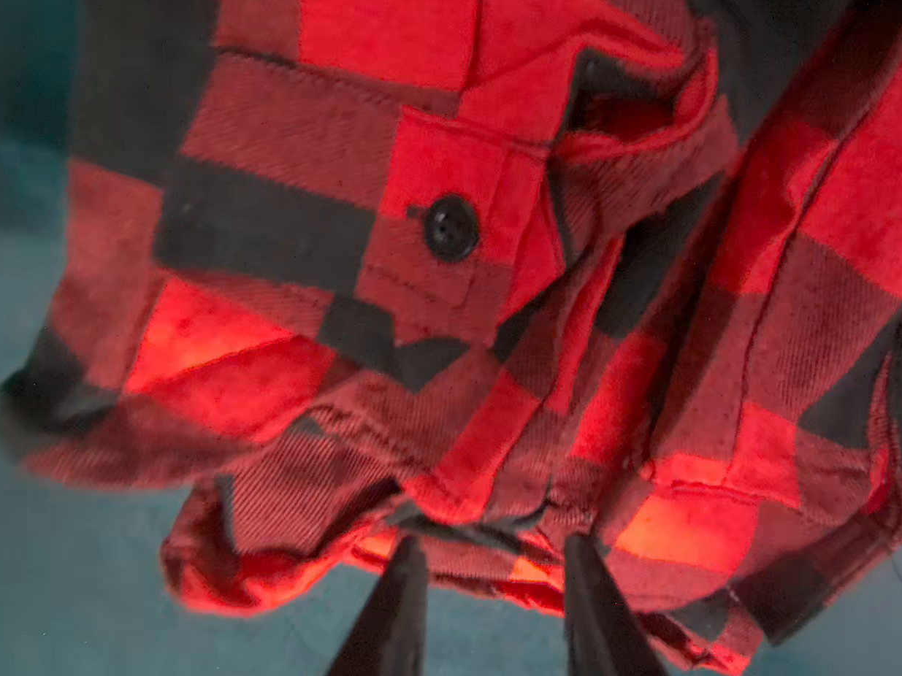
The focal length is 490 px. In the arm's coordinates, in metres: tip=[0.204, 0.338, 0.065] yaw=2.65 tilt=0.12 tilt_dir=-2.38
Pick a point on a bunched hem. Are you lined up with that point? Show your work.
Bunched hem: pixel (460, 485)
Going straight down, the gripper lands at: (470, 495)
Error right in the image ≈ -0.002 m
Error up in the image ≈ 0.002 m
Image right, in the arm's axes = (cos(yaw), sin(yaw)) = (cos(2.65), sin(2.65)) = (-0.882, 0.472)
Image up, in the arm's axes = (-sin(yaw), cos(yaw)) = (-0.472, -0.882)
Move = error right · image right + error up · image up = -0.002 · (-0.882, 0.472) + 0.002 · (-0.472, -0.882) = (0.001, -0.003) m
Goal = tip + move = (0.204, 0.338) + (0.001, -0.003) = (0.205, 0.335) m
Length of the move = √(0.001² + (-0.003)²) = 0.003 m
Lined up (within 0.02 m)? 0.003 < 0.02, so yes
